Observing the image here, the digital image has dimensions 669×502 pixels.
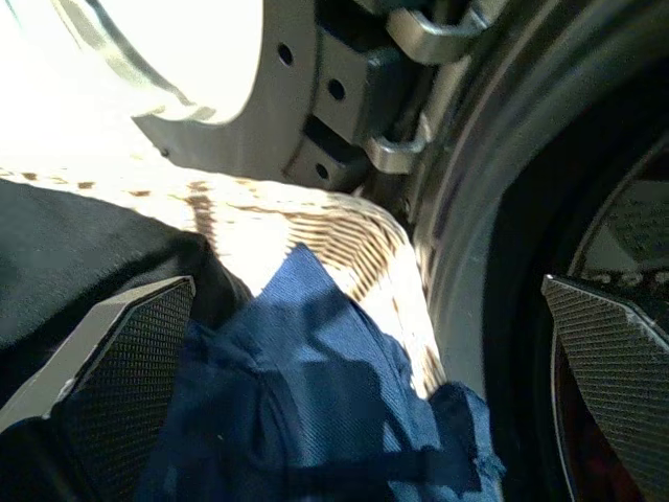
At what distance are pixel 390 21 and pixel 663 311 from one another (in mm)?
114

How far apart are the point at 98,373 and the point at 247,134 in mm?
165

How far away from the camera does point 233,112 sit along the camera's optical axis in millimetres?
208

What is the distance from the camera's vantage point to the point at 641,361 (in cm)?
7.4

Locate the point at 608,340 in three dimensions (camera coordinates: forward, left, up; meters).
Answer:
(0.082, -0.056, -0.018)

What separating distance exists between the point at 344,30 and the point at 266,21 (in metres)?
0.034

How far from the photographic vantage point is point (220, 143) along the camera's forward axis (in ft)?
0.769

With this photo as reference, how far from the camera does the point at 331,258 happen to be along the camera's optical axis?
20.9 centimetres

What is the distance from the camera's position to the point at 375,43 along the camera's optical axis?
5.52 inches

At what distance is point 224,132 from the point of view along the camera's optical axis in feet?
0.733

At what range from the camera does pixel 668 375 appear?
2.72 inches

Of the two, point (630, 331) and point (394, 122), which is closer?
point (630, 331)

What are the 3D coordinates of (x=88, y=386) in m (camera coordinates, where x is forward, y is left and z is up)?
(0.066, 0.040, -0.022)

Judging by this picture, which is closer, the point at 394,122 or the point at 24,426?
the point at 24,426

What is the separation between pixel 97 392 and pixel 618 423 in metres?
0.098

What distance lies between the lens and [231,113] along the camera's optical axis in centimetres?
20.9

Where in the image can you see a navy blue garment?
[313, 398]
